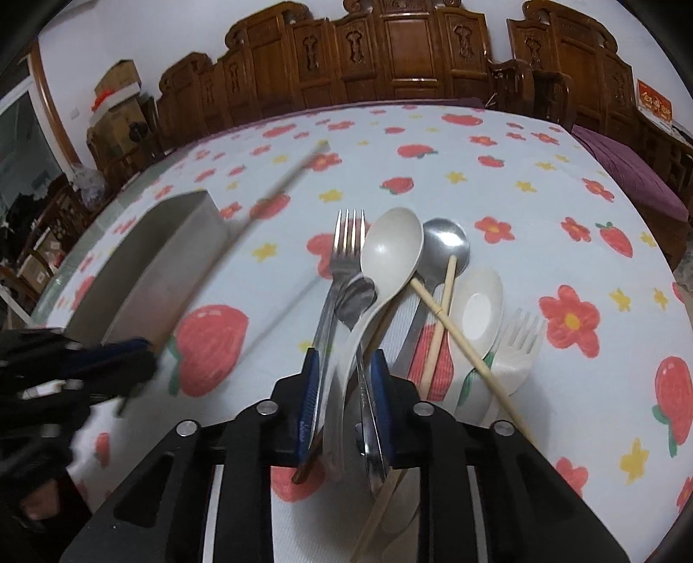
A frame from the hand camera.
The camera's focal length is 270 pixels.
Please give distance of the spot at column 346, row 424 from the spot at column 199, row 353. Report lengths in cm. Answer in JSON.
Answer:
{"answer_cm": 12.2}
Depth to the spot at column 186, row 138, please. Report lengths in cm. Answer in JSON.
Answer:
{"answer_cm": 136.7}
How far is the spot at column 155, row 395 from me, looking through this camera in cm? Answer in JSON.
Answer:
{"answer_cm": 15.8}
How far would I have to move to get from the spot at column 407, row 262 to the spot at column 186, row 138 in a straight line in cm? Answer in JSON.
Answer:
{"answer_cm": 194.8}
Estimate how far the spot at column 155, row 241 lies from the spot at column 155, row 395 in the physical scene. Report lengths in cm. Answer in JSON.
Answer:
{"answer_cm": 20.5}
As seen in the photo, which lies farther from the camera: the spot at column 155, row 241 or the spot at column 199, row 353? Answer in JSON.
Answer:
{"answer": "spot at column 155, row 241"}
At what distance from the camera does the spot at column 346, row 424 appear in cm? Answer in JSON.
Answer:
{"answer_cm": 12.8}
